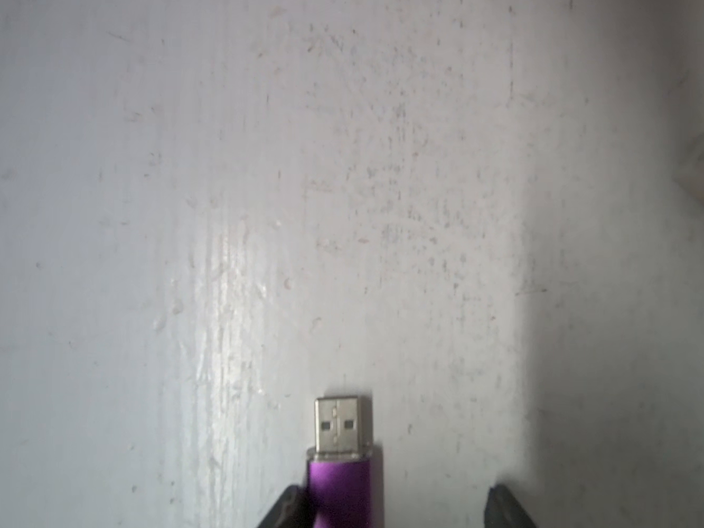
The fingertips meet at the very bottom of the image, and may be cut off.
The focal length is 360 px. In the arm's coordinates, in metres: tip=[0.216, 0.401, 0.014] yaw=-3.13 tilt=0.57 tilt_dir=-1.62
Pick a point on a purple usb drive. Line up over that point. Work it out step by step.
Purple usb drive: at (338, 525)
Spot straight below the gripper: (399, 498)
Offset right in the picture ≈ -0.016 m
Offset up in the picture ≈ -0.004 m
Picture right, in the arm's axes = (cos(yaw), sin(yaw)) = (cos(-3.13), sin(-3.13)) = (-1.000, -0.012)
Picture up, in the arm's axes = (-sin(yaw), cos(yaw)) = (0.012, -1.000)
Move = offset right · picture right + offset up · picture up = -0.016 · (-1.000, -0.012) + (-0.004) · (0.012, -1.000) = (0.016, 0.004) m
New position = tip + move = (0.216, 0.401) + (0.016, 0.004) = (0.232, 0.405) m
Distance to move = √(0.016² + 0.004²) = 0.016 m
Already lined up (within 0.02 m)? 0.016 < 0.02, so yes
